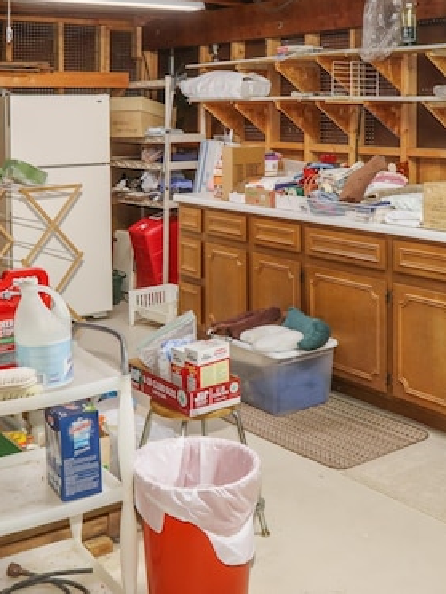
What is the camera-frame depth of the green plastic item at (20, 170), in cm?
597.7
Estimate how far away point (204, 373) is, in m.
3.104
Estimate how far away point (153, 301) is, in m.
6.254
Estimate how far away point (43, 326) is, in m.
2.406
